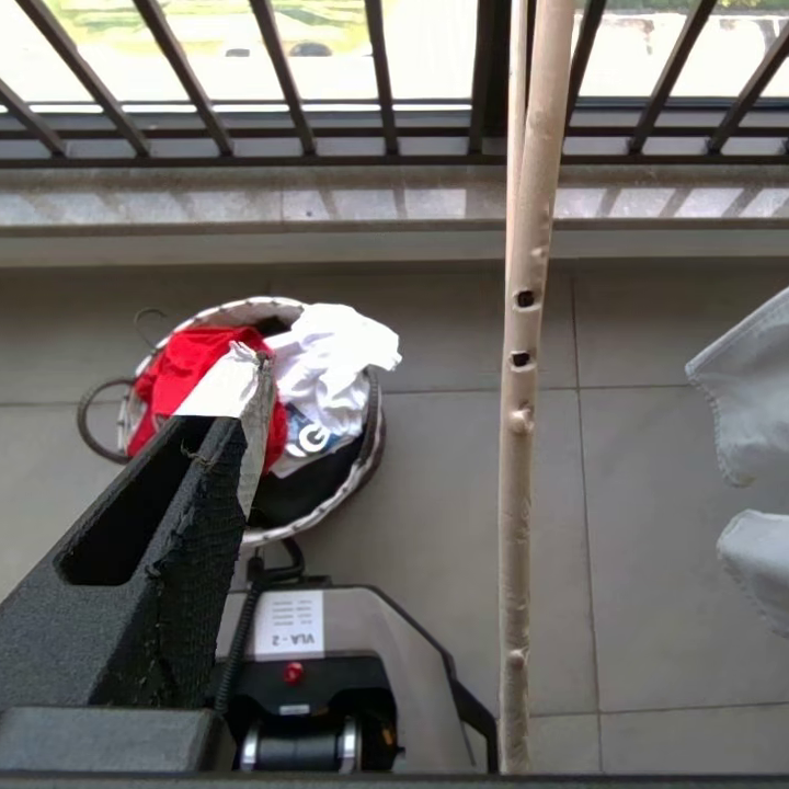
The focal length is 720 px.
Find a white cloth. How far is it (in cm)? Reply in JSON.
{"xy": [334, 343], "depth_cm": 100.1}
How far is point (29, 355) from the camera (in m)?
1.34
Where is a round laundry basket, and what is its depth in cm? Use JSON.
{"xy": [252, 310], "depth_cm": 104.2}
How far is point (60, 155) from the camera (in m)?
1.06
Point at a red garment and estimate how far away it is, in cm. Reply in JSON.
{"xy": [198, 346], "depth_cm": 98.5}
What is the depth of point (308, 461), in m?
1.01
